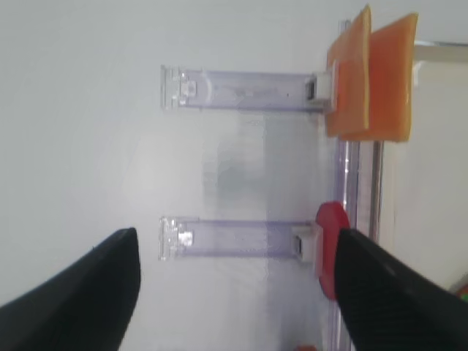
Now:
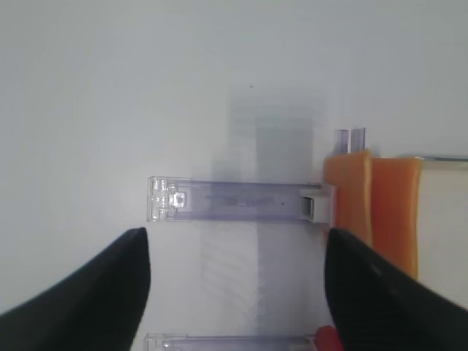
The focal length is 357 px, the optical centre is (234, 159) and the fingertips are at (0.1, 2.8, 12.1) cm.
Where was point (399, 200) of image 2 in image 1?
[395, 60]
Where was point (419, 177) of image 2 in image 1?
[414, 34]
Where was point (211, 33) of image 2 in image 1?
out of view
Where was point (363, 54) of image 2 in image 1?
out of view
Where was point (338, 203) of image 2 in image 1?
[339, 76]
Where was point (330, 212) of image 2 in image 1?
[332, 89]
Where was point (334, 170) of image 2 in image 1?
[336, 48]
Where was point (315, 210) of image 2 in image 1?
[317, 88]
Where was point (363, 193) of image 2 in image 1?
[362, 52]
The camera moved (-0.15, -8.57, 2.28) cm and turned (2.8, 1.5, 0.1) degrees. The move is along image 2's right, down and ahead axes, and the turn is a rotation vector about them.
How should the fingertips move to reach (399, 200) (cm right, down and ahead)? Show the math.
Same point in image 1: (395, 60)
Lens distortion: small
Without the rotation = (395, 60) rotated by (-2.8, -1.5, -0.1) degrees = (382, 79)
Parallax in y = 79 − 200 = -121 px
Pixels from centre = 79 − 159 = -80 px
Depth = (focal length × move down − pixels from centre × move ahead) / parallax = (357 × (-8.57) − (-80) × 2.28) / (-121) = (-3059.49 − (-182.4)) / (-121) = -2877.09 / (-121) = 23.8 cm
Right of the camera = (x − centre x) × depth / focal length = (399 − 234) × 23.8 / 357 = 11.0 cm
Down from the camera = (y − centre y) × depth / focal length = (200 − 159) × 23.8 / 357 = 2.7 cm
From the fingertips = (right, down, depth) − fingertips = (11.0, 2.7, 23.8) − (0.1, 2.8, 12.1) = (10.9, -0.1, 11.7) cm
Between the fingers? no
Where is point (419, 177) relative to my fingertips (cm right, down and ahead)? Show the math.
Same point in image 1: (414, 34)
Lens distortion: small
Without the rotation = (414, 34) rotated by (-2.8, -1.5, -0.1) degrees = (400, 54)
Parallax in y = 54 − 177 = -123 px
Pixels from centre = 54 − 159 = -105 px
Depth = (focal length × move down − pixels from centre × move ahead) / parallax = (357 × (-8.57) − (-105) × 2.28) / (-123) = (-3059.49 − (-239.4)) / (-123) = -2820.09 / (-123) = 22.9 cm
Right of the camera ≈ 11.7 cm
Down from the camera ≈ 1.1 cm
From the fingertips = (right, down, depth) − fingertips = (11.7, 1.1, 22.9) − (0.1, 2.8, 12.1) = (11.6, -1.7, 10.8) cm
Between the fingers? no
